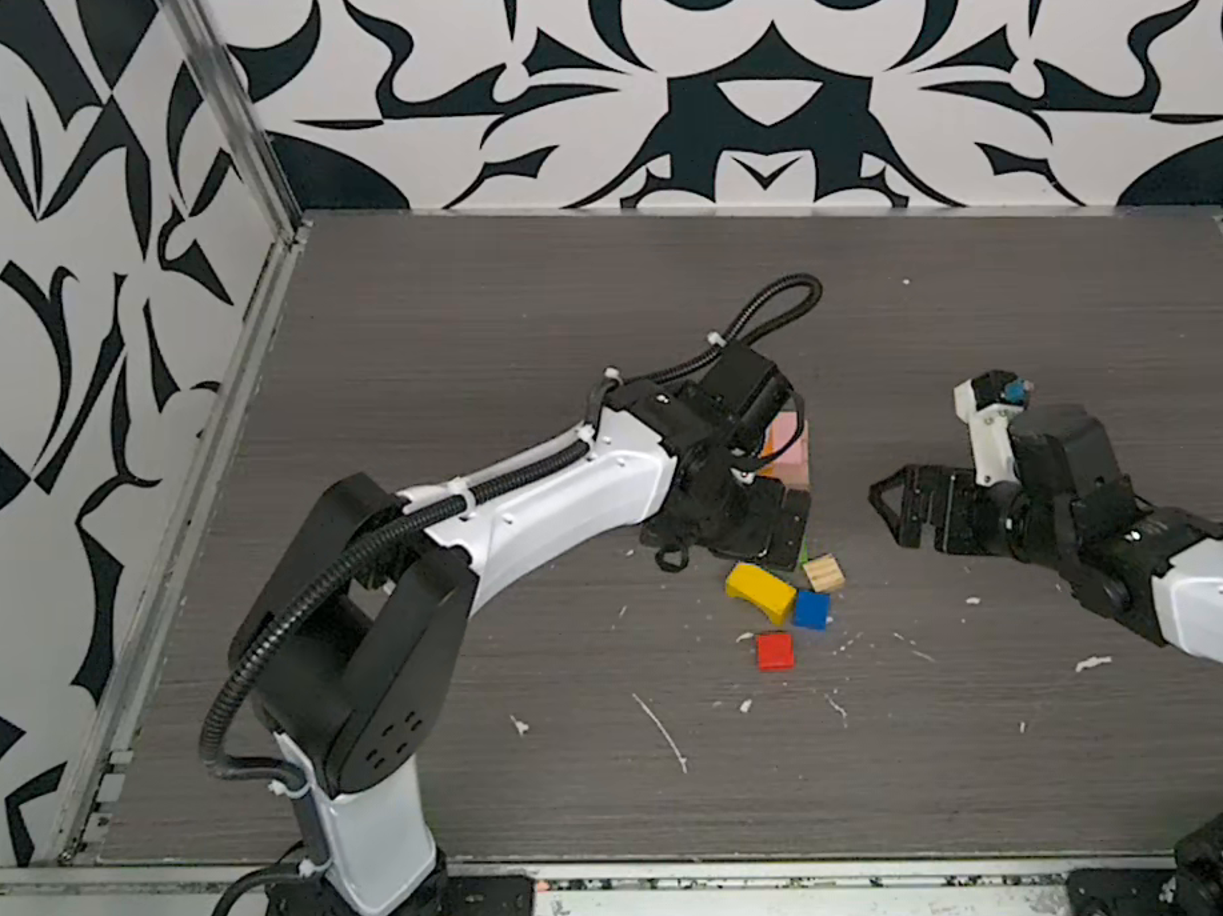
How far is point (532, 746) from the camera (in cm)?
84.8
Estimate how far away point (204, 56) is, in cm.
107.2
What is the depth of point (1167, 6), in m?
1.07
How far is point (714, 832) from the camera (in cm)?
80.6
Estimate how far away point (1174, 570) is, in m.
0.61
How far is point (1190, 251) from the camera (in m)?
1.25
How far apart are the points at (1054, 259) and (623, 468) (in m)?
0.82
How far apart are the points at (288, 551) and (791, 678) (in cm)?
51.1
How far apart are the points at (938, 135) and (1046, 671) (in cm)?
61.5
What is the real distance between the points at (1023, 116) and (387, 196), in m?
0.78
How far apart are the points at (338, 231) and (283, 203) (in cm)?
7.1
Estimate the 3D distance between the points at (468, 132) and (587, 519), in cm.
71.4
